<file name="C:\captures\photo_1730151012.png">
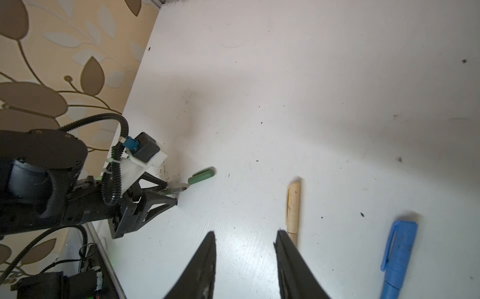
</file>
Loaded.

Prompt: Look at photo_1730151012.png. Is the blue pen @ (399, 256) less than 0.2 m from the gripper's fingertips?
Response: yes

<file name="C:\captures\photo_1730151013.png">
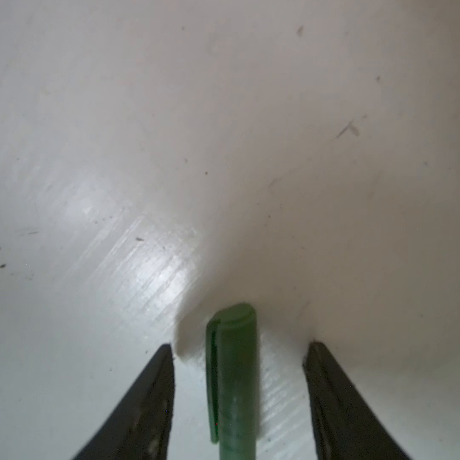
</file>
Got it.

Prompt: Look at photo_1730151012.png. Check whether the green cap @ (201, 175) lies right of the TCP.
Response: no

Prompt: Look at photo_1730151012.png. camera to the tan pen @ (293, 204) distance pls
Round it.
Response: approximately 0.21 m

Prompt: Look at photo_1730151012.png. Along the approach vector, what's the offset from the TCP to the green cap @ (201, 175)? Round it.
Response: approximately 0.19 m

